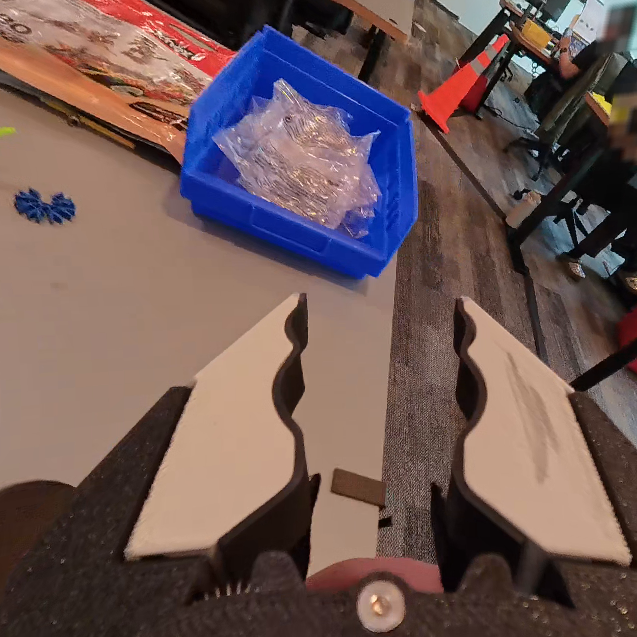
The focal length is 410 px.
point (368, 269) z-depth - 0.431 m.
viewer distance to point (453, 268) - 1.961 m.
depth separation point (161, 154) to point (417, 135) - 2.464 m.
farther of point (423, 495) and point (385, 585) - Point (423, 495).
sensor-to-point (271, 190) distance - 0.447 m.
range point (453, 268) to point (417, 135) - 1.446 m.
